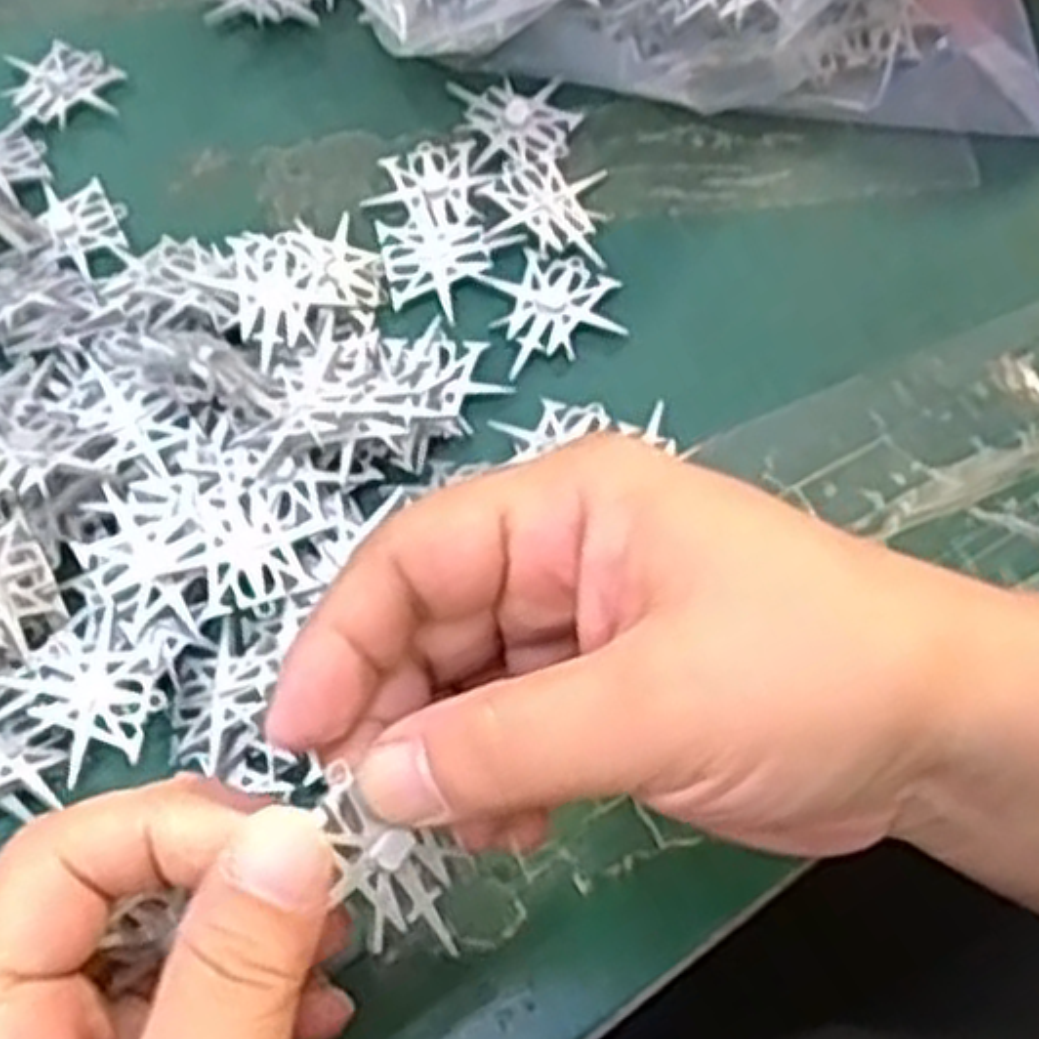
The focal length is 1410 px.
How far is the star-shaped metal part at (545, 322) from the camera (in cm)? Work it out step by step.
Opposite edges: (500, 322), (619, 282)
True size ≈ 3.3 cm
Size in the image = √((619 − 500)² + (322 − 282)²) = 126 px
Depth = focal length × true size ÷ size in the image = 1410 × 3.3 ÷ 126 = 36.9 cm
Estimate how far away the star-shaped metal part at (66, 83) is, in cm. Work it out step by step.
Opposite edges: (12, 84), (124, 83)
True size ≈ 3.4 cm
Size in the image = √((124 − 12)² + (84 − 83)²) = 112 px
Depth = focal length × true size ÷ size in the image = 1410 × 3.4 ÷ 112 = 42.8 cm
